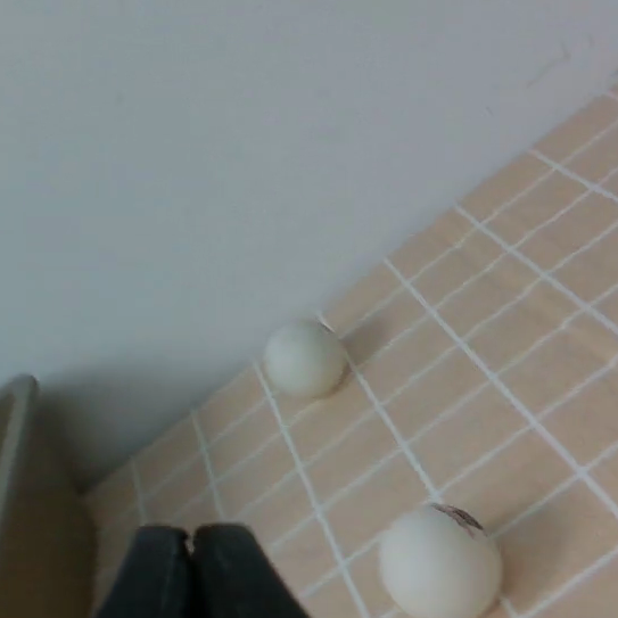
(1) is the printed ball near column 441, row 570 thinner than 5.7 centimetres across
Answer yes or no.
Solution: yes
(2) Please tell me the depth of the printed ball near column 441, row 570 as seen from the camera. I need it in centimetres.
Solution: about 33.5 centimetres
